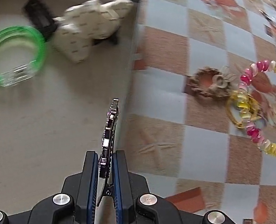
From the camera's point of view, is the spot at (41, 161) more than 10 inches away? No
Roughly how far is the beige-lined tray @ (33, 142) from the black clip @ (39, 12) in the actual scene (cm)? 16.5
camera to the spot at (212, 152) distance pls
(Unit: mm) 257
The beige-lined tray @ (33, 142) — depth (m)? 0.205
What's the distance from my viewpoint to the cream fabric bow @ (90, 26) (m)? 0.210
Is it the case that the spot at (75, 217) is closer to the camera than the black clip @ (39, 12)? Yes
